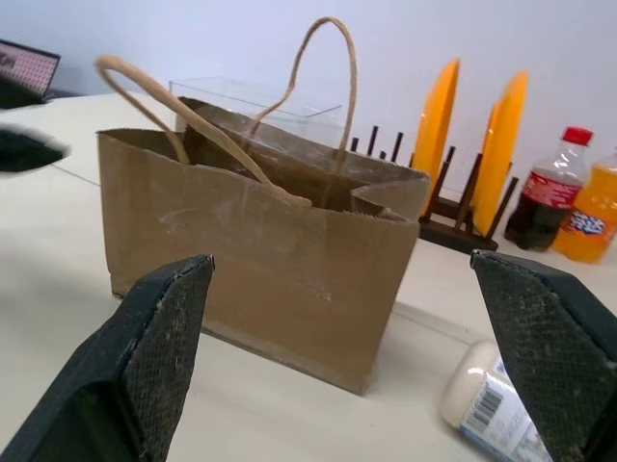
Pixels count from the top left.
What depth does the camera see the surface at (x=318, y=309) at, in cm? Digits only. 23.6
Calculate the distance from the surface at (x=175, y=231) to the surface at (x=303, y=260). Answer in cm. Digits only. 8.6
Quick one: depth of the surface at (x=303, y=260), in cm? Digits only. 22.6
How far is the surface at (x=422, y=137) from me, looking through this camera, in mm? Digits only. 423
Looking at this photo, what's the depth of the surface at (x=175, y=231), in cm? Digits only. 24.5
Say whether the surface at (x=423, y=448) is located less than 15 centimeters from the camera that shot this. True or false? False
